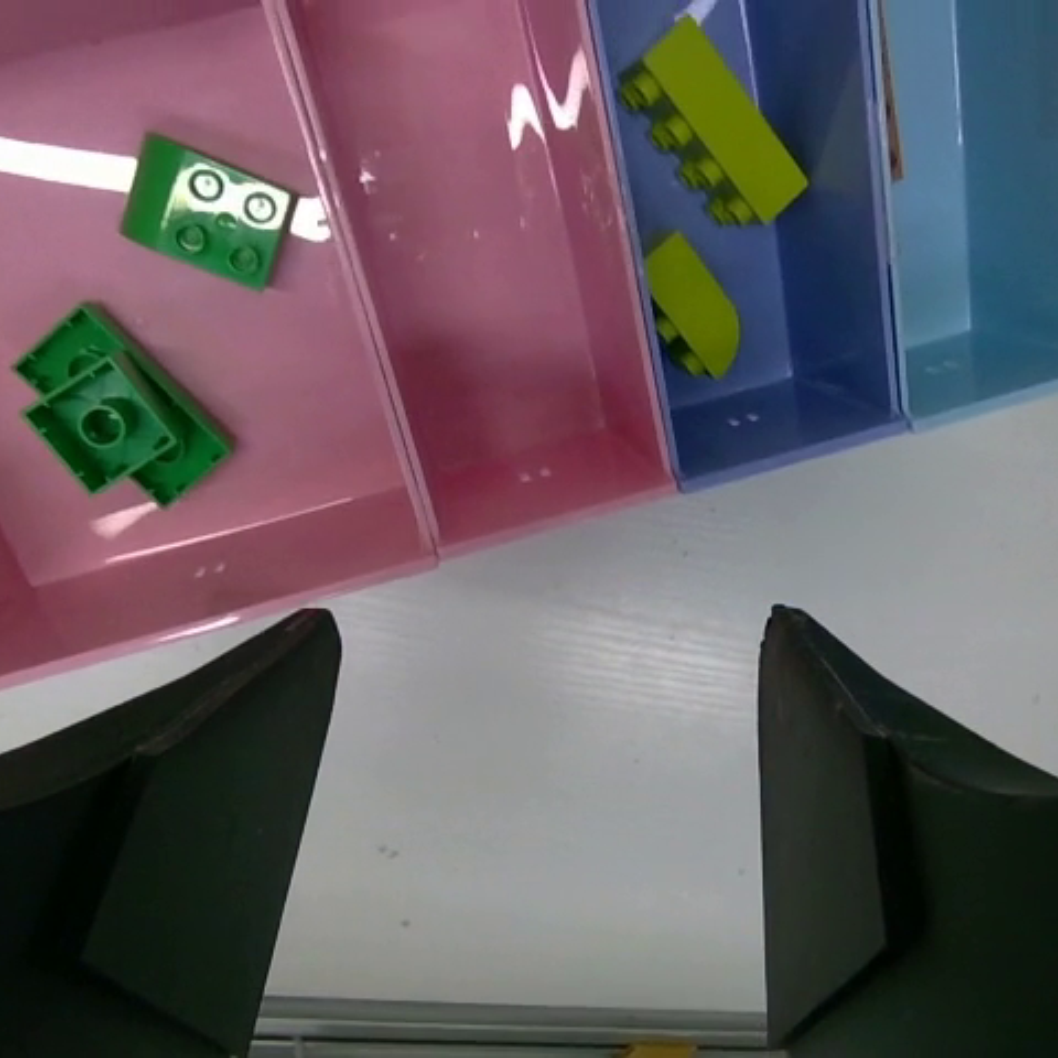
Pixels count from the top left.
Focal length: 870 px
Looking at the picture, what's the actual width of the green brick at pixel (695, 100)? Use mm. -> around 27 millimeters
